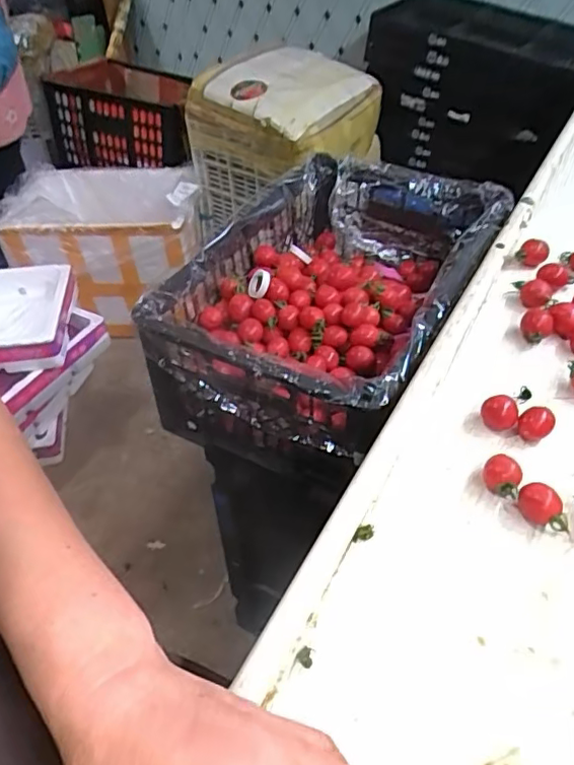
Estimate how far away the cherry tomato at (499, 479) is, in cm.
44.4
